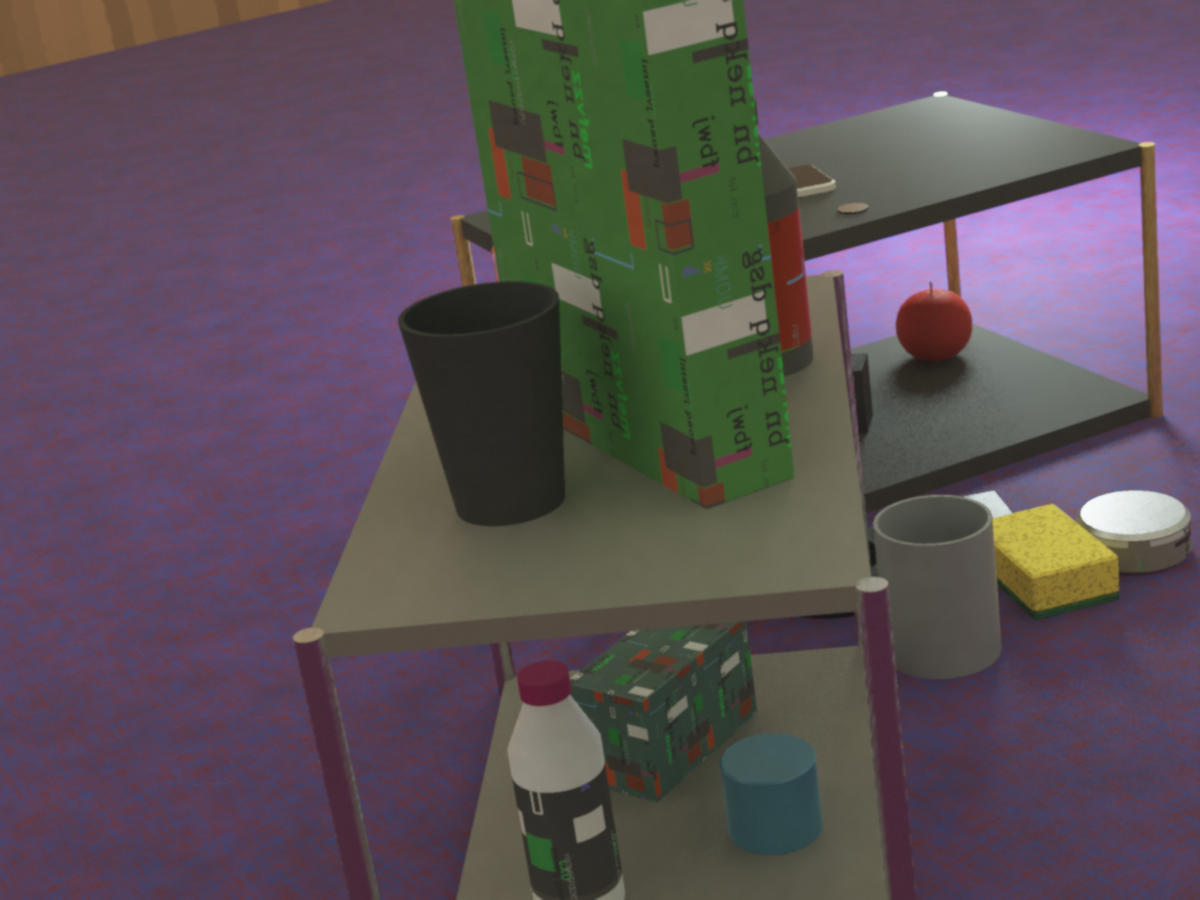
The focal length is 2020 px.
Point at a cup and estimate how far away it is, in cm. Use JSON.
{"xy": [493, 396], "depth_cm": 100.2}
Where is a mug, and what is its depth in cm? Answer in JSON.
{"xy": [940, 584], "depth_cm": 139.2}
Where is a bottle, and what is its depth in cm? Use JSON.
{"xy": [562, 792], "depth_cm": 115.3}
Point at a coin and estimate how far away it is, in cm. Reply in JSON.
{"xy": [852, 208], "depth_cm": 163.9}
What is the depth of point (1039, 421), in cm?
177.5
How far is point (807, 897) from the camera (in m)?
1.182
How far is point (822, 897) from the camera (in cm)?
118.0
